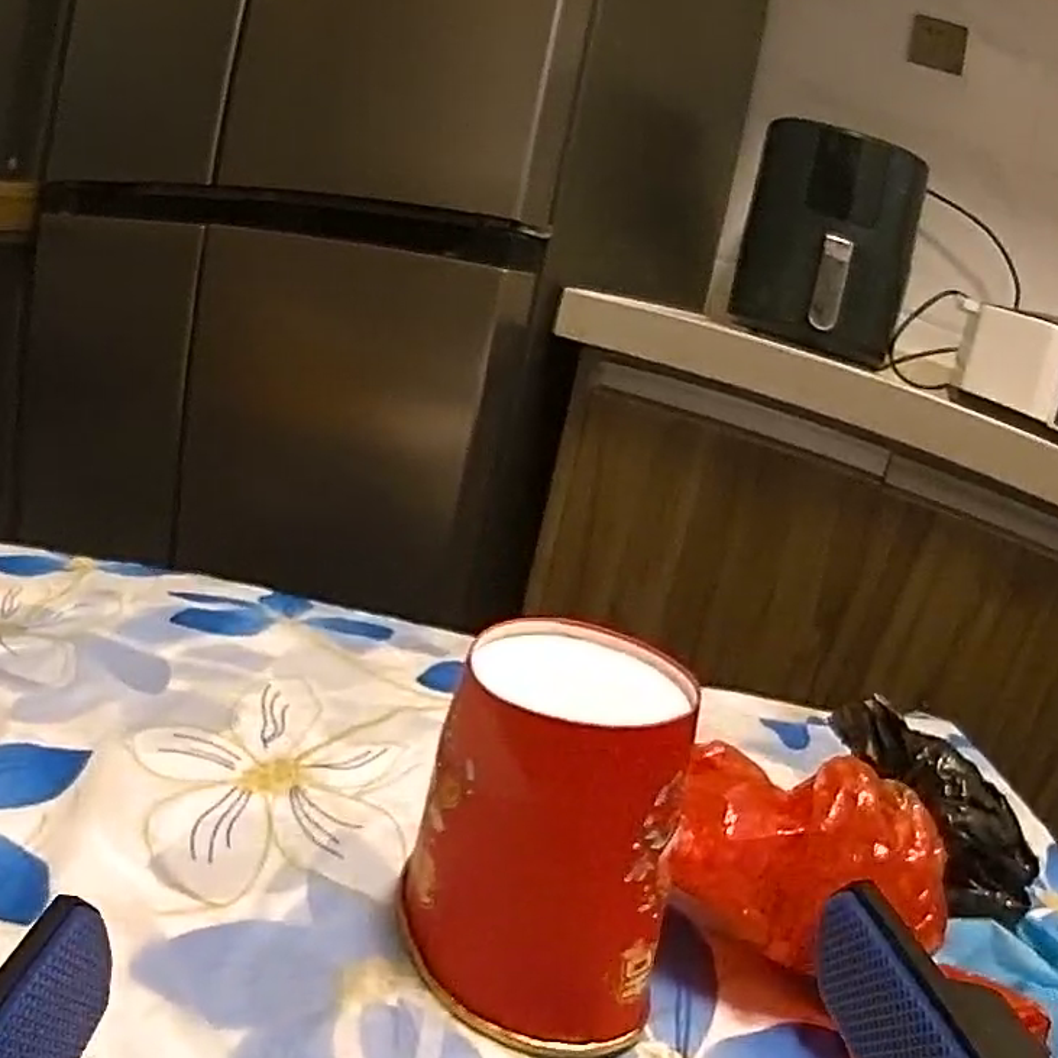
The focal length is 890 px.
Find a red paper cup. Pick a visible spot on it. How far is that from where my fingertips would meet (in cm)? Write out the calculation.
Where the fingertips would meet: pixel (463, 891), depth ≈ 13.1 cm
Red paper cup: pixel (534, 885), depth ≈ 18.3 cm
Ahead = object depth - fingertip depth = 18.3 - 13.1 = 5.2 cm
Right of the fingertips ≈ 1.5 cm
Down from the fingertips ≈ 1.3 cm
Distance = √(ahead² + right² + down²) = √(5.2² + 1.5² + 1.3²) = 5.6 cm
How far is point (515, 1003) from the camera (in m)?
0.19
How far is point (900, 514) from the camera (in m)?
0.72
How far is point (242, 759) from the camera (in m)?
0.28
